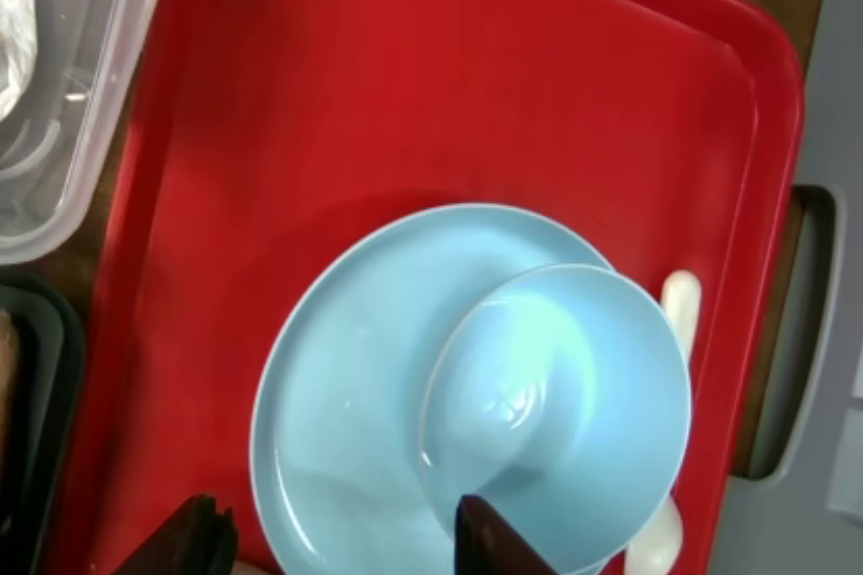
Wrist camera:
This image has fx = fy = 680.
**Question:** Does the spoon lie left or right of the jaws?
Options: right | left
**Answer:** right

**Question:** How far up or down in the gripper frame must the TCP shift to be aligned with the spoon?
Options: 0.176 meters up | 0.176 meters down
**Answer:** 0.176 meters down

**Question:** Determine the axial distance between the fingertips and the spoon.
Options: 0.102 meters | 0.266 meters | 0.164 meters
**Answer:** 0.164 meters

